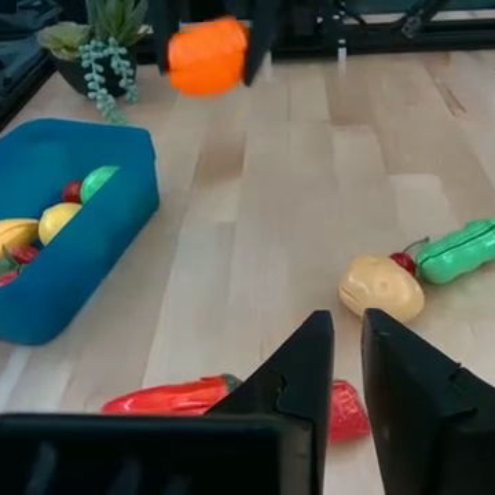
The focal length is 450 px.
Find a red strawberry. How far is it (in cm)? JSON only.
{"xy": [349, 421], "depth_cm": 23.4}
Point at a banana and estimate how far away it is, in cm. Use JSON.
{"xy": [10, 233], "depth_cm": 33.8}
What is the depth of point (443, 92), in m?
0.549
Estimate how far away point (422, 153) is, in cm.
45.1
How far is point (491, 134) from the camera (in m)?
0.476
